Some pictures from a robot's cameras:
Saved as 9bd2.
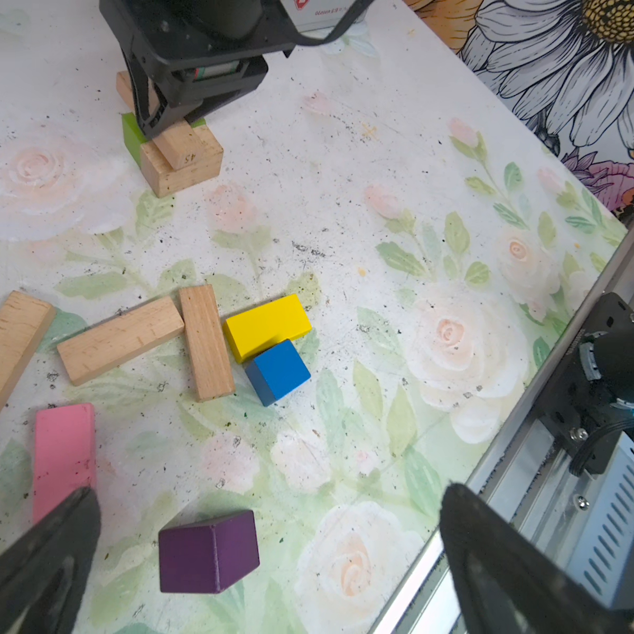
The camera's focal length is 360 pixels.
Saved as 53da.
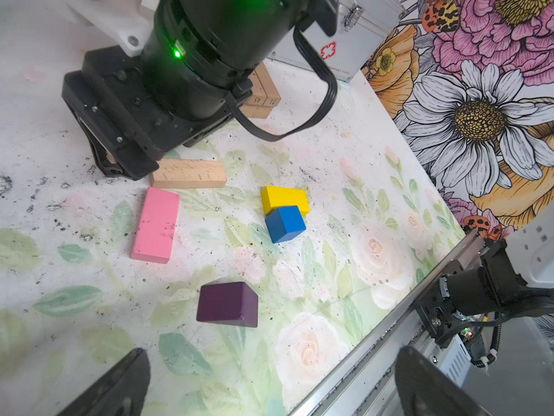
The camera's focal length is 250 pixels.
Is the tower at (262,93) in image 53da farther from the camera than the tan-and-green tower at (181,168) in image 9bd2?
yes
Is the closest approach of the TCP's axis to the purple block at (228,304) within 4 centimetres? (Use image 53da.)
no
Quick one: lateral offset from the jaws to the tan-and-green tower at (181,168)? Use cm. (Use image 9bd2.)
6.7 centimetres to the left
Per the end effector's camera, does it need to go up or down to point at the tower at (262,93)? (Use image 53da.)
up
